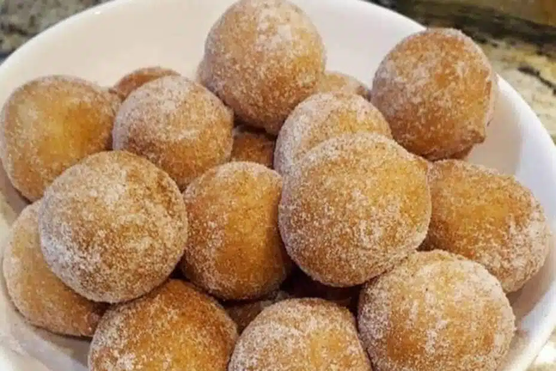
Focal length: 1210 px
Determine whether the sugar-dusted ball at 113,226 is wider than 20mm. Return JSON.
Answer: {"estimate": true}
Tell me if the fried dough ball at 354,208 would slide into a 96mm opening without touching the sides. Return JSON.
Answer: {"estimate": true}
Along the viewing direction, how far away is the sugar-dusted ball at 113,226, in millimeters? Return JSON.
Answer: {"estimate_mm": 315}
